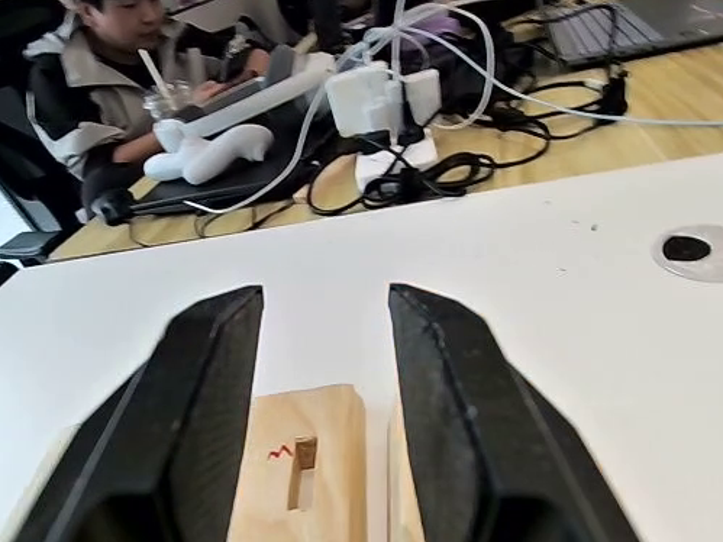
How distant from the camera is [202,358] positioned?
0.217ft

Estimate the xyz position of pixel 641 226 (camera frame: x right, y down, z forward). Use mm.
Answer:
(197, -31, 331)

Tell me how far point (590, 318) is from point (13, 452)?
40.8cm

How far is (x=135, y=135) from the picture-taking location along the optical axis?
3.343ft

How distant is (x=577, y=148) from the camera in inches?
18.05

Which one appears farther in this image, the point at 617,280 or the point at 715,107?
the point at 715,107

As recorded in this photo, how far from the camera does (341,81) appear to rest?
0.550 metres

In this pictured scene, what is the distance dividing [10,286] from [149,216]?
7.78 inches

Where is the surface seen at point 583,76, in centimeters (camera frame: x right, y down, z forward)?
(28.7, -25.4, 60.2)

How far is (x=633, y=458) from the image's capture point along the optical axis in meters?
0.210

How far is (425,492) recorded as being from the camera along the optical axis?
0.244 ft

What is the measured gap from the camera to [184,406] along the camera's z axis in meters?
0.060

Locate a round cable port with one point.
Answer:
(713, 252)

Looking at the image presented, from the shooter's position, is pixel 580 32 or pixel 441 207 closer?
pixel 441 207

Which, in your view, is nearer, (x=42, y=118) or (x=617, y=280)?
(x=617, y=280)

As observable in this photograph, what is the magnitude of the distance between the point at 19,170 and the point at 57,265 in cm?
77.5

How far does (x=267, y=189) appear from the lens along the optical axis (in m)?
0.536

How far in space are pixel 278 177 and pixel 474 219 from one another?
0.261 meters
